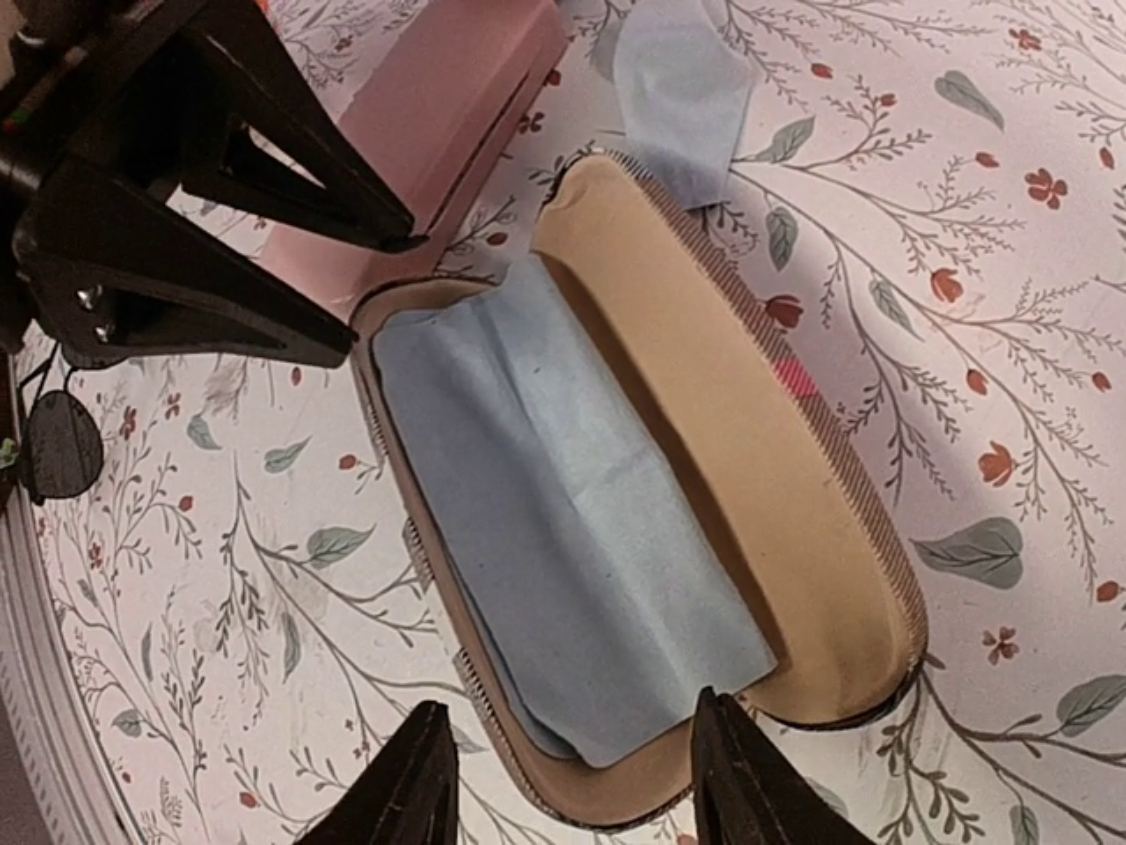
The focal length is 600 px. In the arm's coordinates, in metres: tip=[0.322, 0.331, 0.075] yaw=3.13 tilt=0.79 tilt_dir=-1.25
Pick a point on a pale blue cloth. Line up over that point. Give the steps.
Pale blue cloth: pixel (600, 588)
Going straight down, the gripper lands at: (628, 690)
Gap right in the image ≈ -0.008 m
Gap up in the image ≈ 0.025 m
Image right, in the arm's axes = (cos(yaw), sin(yaw)) = (cos(3.13), sin(3.13)) = (-1.000, 0.012)
Image up, in the arm's axes = (-sin(yaw), cos(yaw)) = (-0.012, -1.000)
Move = gap right × image right + gap up × image up = -0.008 × (-1.000, 0.012) + 0.025 × (-0.012, -1.000) = (0.008, -0.025) m
Target = tip + move = (0.322, 0.331) + (0.008, -0.025) = (0.330, 0.306) m
Length of the move = √(0.008² + (-0.025)²) = 0.026 m
Lined up before the move (within 0.02 m)? 0.026 ≥ 0.02, so no
